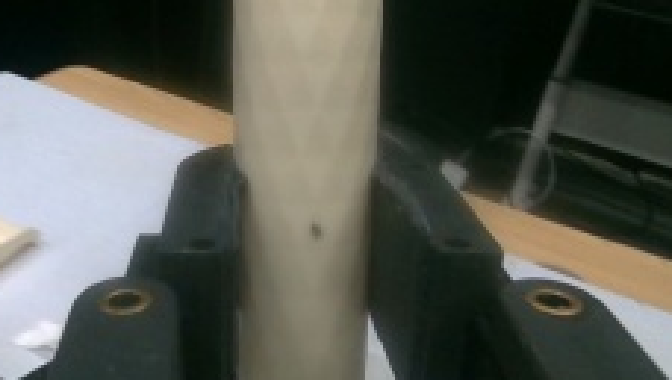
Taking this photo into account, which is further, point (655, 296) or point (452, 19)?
point (452, 19)

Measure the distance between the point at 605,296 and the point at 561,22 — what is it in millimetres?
1300

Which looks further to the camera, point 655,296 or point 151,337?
point 655,296

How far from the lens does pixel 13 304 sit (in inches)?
13.93

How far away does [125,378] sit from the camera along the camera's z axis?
0.06 metres

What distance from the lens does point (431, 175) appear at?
0.10 meters

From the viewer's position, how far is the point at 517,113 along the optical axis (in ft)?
5.79

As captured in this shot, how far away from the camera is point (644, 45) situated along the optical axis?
1.53 m

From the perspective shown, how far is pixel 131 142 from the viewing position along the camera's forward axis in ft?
1.74

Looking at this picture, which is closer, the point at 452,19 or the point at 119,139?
the point at 119,139

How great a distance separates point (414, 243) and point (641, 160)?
6.156 feet

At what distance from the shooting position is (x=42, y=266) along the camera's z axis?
38.5 centimetres

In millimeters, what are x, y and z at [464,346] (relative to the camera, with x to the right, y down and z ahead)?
(15, 19, 80)

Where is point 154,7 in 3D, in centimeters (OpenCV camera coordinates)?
(-42.5, -42.9, 145.4)

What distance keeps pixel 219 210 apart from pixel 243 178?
0.42 inches

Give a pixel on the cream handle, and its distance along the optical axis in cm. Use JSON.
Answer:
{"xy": [308, 125], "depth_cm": 8.9}

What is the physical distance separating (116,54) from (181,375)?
152.1 centimetres

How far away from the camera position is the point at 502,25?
5.585ft
